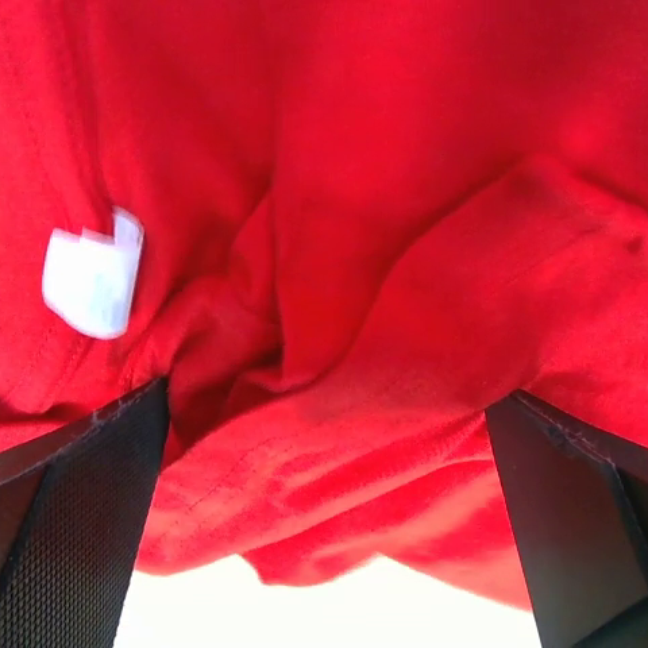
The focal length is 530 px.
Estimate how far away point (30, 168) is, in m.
0.110
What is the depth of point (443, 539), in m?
0.167
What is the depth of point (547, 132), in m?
0.108
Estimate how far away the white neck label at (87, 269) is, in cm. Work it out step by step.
Real span ≈ 2.1 cm
Endpoints: (45, 262), (135, 278)
Apparent span = sqrt((135 - 45)^2 + (278 - 262)^2) = 91 px
Depth = focal length * real span / apparent span = 530 * 2.1 / 91 = 12.2 cm
